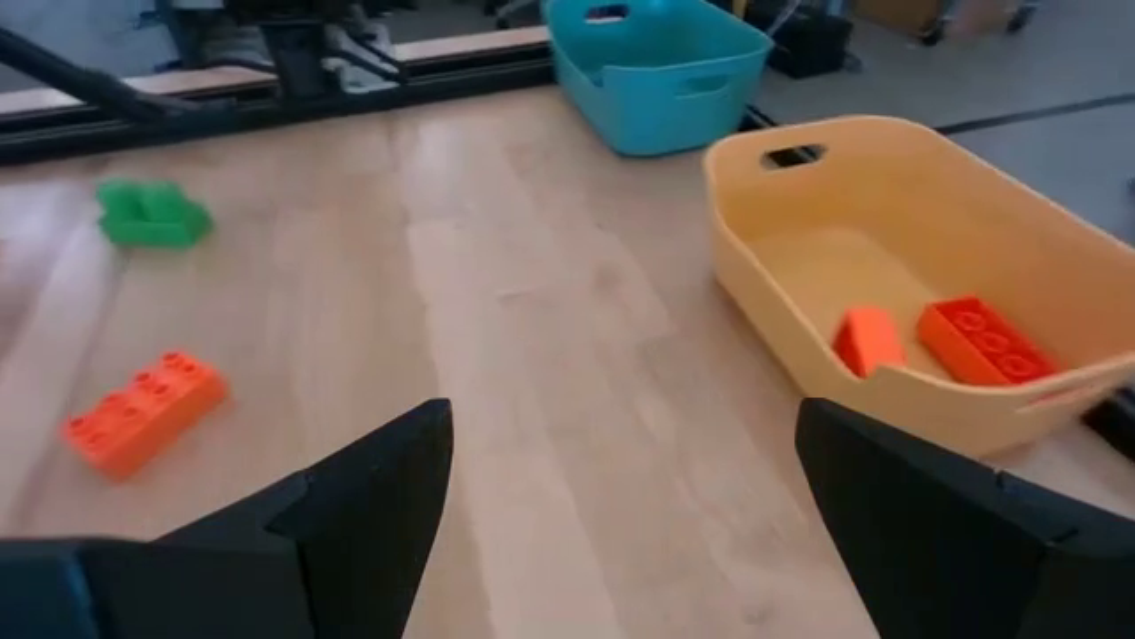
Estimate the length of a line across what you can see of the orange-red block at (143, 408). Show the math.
True span: about 3.4 cm
Opposite edges: (127, 387), (169, 441)
Apparent span = sqrt((169 - 127)^2 + (441 - 387)^2) = 68 px
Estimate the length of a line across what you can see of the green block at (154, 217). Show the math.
True span: about 4.2 cm
Opposite edges: (153, 246), (156, 184)
Apparent span = sqrt((156 - 153)^2 + (246 - 184)^2) = 62 px
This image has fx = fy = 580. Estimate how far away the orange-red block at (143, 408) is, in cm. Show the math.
Depth = focal length * true span / apparent span = 580 * 3.4 / 68 = 29.0 cm
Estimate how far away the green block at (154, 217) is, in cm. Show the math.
Depth = focal length * true span / apparent span = 580 * 4.2 / 62 = 39.3 cm
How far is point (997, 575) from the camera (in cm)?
6.2
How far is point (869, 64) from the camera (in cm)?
264.7
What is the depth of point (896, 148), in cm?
34.0
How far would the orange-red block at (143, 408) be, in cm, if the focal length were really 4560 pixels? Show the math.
Depth = focal length * true span / apparent span = 4560 * 3.4 / 68 = 228.0 cm
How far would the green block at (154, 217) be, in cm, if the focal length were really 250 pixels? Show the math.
Depth = focal length * true span / apparent span = 250 * 4.2 / 62 = 16.9 cm
